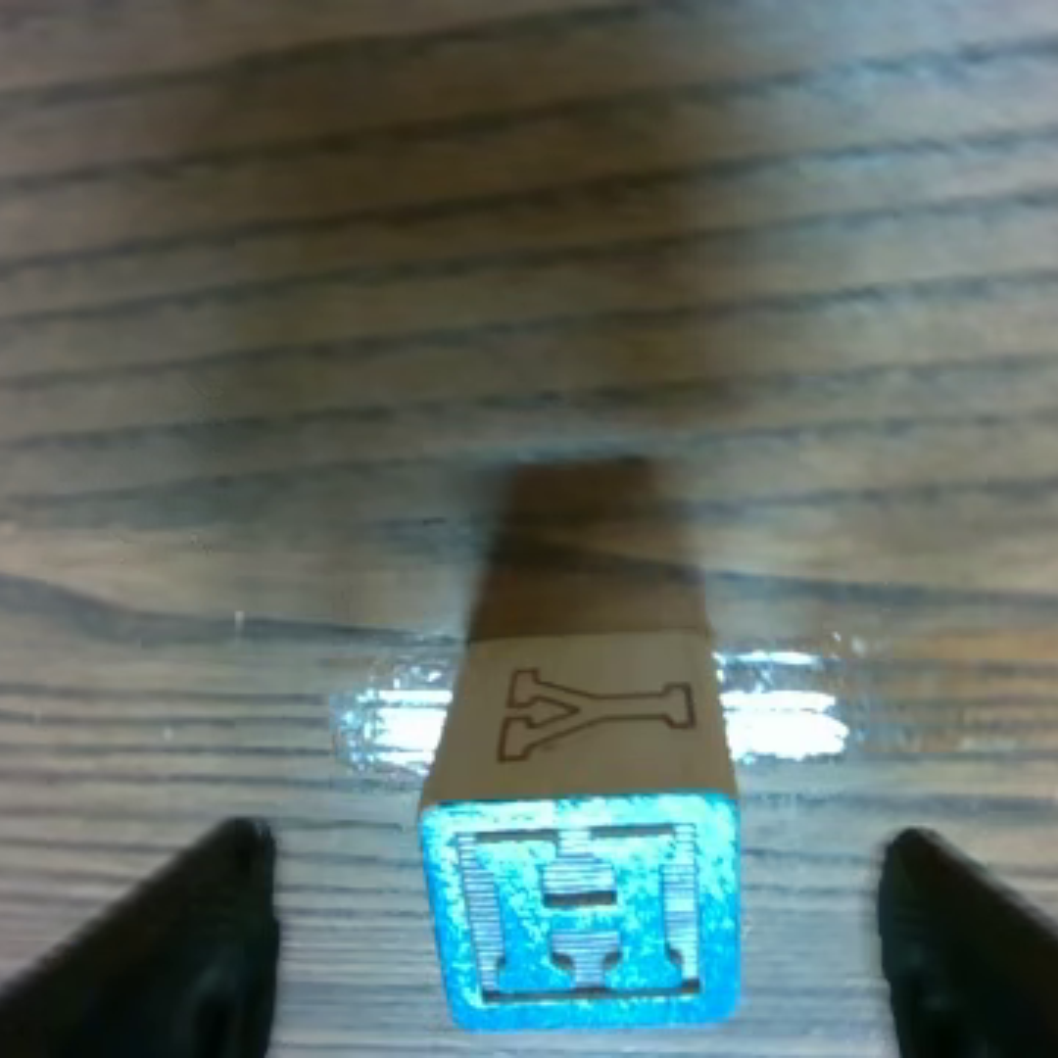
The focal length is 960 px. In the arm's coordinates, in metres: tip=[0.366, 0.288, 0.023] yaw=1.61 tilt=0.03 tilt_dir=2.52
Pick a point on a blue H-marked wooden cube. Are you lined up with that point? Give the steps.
Blue H-marked wooden cube: pixel (583, 824)
Going straight down, the gripper lands at: (600, 875)
Offset right in the image ≈ -0.002 m
Offset up in the image ≈ 0.010 m
Image right, in the arm's axes = (cos(yaw), sin(yaw)) = (cos(1.61), sin(1.61)) = (-0.039, 0.999)
Image up, in the arm's axes = (-sin(yaw), cos(yaw)) = (-0.999, -0.039)
Move = offset right × image right + offset up × image up = -0.002 × (-0.039, 0.999) + 0.010 × (-0.999, -0.039) = (-0.010, -0.002) m
New position = tip + move = (0.366, 0.288) + (-0.010, -0.002) = (0.356, 0.286) m
Length of the move = √((-0.010)² + (-0.002)²) = 0.010 m
Lined up (within 0.02 m)? 0.010 < 0.02, so yes
